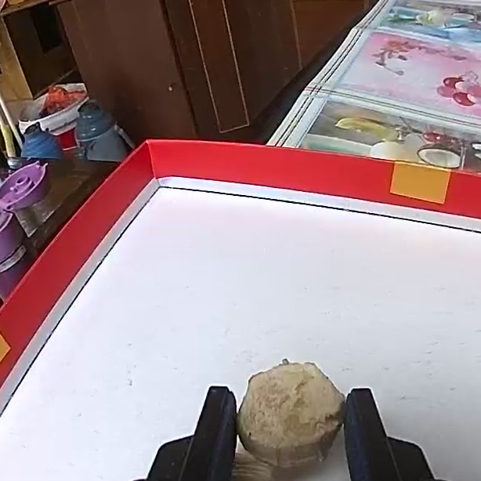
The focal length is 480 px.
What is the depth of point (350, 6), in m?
1.140
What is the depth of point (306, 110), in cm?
28.4
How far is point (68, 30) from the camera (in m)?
1.285
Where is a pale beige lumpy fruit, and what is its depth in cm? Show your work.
Pixel: (292, 406)
Endpoints: (274, 465), (307, 363)
Span in pixels = √((307 − 274)² + (465 − 363)²) = 107 px
Physical span ≈ 2.6 cm
Depth = focal length × physical span ÷ span in pixels = 480 × 2.6 ÷ 107 = 11.7 cm
